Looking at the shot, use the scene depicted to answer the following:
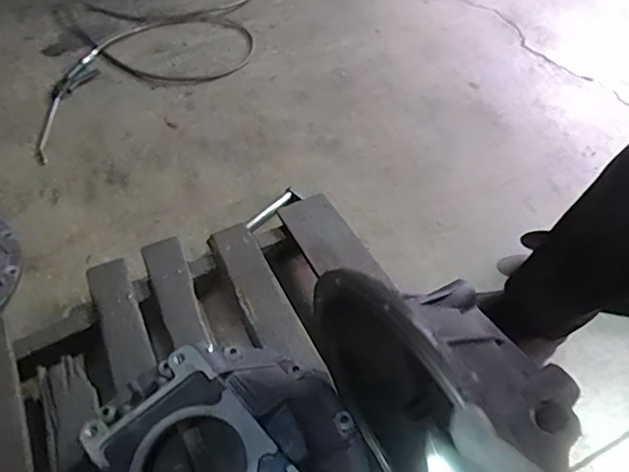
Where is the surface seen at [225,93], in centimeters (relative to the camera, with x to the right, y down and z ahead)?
(-23.1, -37.0, 130.5)

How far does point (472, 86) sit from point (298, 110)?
0.460 metres

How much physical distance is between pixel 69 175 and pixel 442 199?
0.823m

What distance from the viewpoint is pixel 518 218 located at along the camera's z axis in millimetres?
1036

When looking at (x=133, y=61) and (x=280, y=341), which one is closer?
(x=280, y=341)

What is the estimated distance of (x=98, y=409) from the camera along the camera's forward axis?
2.290 ft

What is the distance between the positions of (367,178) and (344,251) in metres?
0.264

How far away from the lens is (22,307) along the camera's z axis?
893 mm

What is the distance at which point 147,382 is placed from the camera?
718mm

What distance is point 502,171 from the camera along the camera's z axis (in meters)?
1.128

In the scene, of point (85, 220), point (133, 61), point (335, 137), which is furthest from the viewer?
point (133, 61)

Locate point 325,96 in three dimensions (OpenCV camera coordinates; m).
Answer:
(0.027, -0.355, 1.288)

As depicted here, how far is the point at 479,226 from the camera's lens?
1.033 m

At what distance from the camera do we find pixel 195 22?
4.916 feet

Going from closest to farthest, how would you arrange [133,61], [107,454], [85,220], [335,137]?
[107,454] → [85,220] → [335,137] → [133,61]

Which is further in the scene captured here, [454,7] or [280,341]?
[454,7]

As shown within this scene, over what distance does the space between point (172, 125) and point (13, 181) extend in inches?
14.38

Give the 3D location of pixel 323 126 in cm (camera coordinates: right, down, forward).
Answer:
(2.1, -26.7, 122.5)

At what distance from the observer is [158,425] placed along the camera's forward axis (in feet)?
1.878

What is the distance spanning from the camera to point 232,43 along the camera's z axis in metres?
1.416

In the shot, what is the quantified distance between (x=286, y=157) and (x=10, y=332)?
64.7 cm

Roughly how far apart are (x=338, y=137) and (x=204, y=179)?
0.331 meters

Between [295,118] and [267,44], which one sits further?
[267,44]
